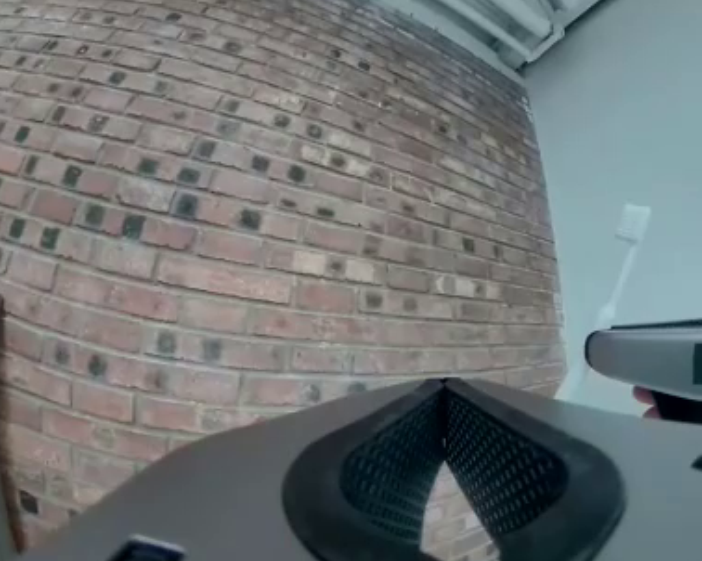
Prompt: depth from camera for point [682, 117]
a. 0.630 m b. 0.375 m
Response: b

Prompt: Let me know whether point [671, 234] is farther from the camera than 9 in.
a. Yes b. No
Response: a

